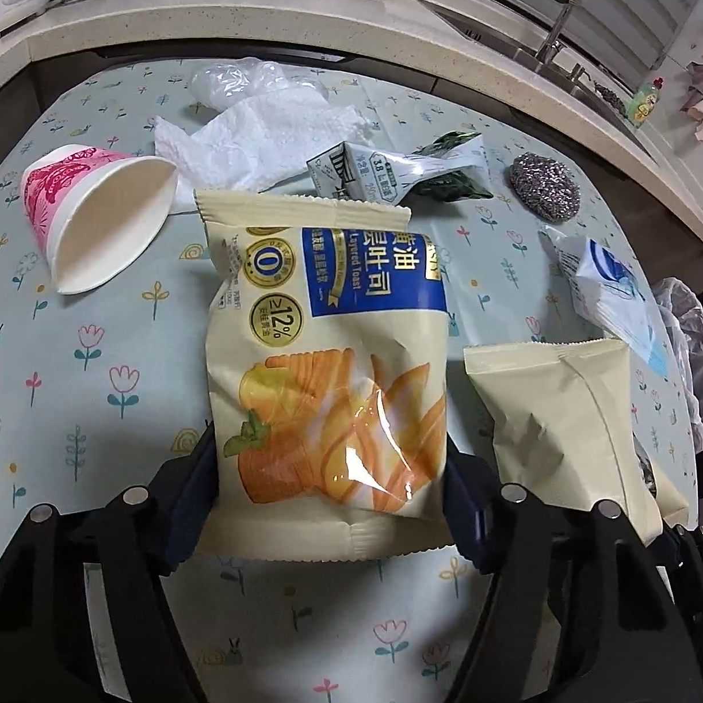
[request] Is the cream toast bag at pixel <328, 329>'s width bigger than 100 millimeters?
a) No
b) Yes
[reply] a
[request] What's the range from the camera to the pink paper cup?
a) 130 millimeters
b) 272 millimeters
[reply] a
